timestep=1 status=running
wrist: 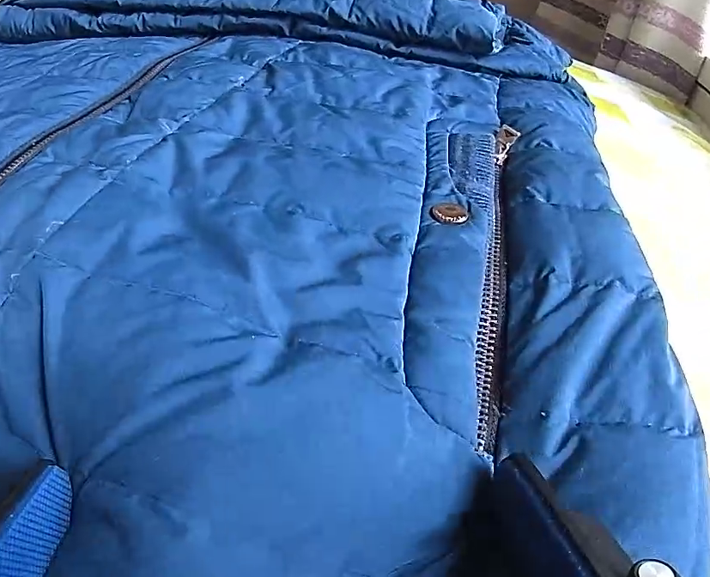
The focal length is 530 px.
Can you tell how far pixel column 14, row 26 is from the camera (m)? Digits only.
0.338
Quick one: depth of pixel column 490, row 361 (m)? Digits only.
0.135
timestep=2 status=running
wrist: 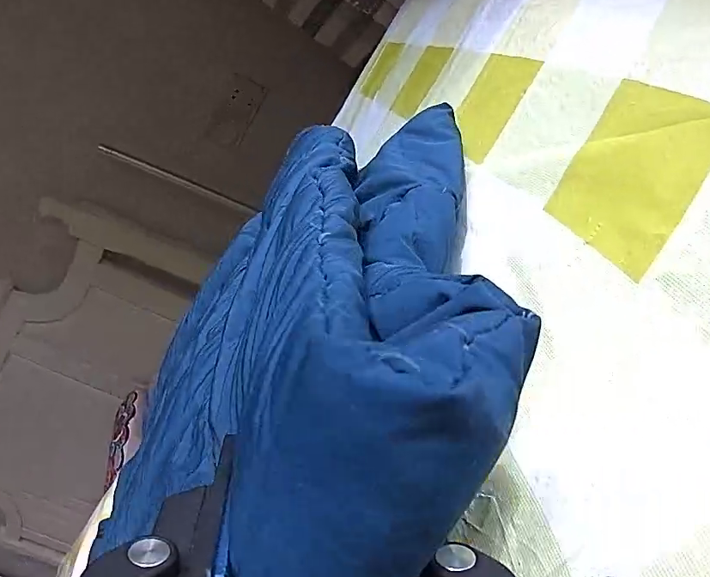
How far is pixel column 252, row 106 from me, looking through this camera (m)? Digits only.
1.164
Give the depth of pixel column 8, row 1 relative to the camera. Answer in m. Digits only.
0.910
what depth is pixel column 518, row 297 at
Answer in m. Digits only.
0.168
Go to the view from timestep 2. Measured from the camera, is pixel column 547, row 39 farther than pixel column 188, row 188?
No
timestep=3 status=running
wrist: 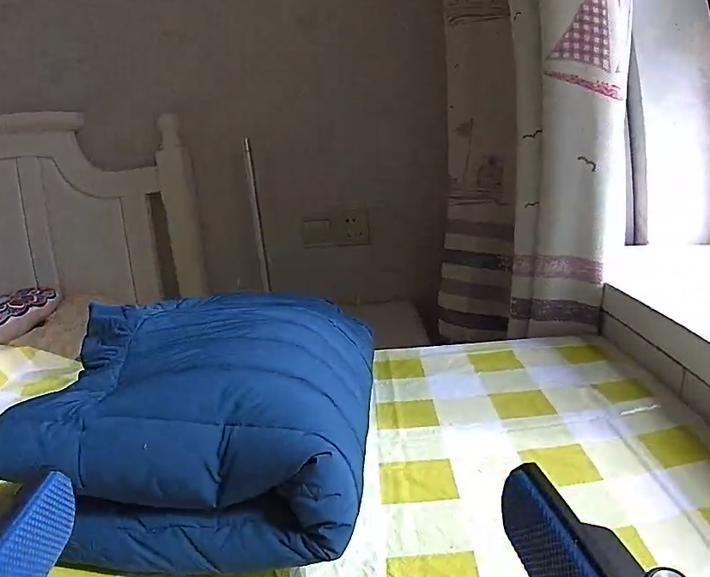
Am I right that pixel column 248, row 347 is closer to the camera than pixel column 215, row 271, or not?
Yes
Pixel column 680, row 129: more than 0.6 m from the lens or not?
Yes
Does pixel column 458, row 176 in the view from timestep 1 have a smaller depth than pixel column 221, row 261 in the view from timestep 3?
Yes
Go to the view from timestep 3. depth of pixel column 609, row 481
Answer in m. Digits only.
0.364
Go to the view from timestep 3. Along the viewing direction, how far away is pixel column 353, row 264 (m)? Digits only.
1.375
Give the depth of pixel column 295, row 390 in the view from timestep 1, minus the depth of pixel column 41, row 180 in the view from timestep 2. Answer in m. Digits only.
-1.023
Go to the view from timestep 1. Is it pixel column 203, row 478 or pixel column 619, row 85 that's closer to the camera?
pixel column 203, row 478
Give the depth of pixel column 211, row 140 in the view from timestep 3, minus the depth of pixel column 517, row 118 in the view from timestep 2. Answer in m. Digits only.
1.103
